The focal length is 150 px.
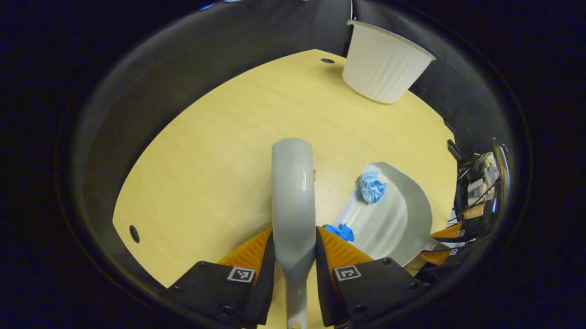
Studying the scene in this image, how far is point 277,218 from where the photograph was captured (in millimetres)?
119

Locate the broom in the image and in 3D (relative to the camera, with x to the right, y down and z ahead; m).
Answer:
(293, 192), at (0.000, 0.025, 0.121)

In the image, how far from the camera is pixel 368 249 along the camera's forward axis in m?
0.191

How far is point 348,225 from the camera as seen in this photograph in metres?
0.210

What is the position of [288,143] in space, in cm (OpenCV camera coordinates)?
(-0.4, -2.4, 13.5)

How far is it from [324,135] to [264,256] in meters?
0.260

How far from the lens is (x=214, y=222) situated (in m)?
0.200

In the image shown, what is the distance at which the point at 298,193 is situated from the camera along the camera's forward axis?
0.121 m

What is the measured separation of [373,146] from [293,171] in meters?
0.244

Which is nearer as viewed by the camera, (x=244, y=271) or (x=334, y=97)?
(x=244, y=271)

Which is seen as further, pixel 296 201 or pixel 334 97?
pixel 334 97

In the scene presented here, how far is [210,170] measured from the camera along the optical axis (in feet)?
0.771

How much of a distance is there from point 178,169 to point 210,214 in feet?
0.424

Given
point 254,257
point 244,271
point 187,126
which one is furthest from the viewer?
point 187,126

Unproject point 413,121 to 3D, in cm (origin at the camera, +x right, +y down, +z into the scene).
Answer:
(40.8, -17.2, 34.4)

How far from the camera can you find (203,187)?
222 mm

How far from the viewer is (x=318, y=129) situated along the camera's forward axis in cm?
29.1

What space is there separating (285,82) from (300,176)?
0.365m
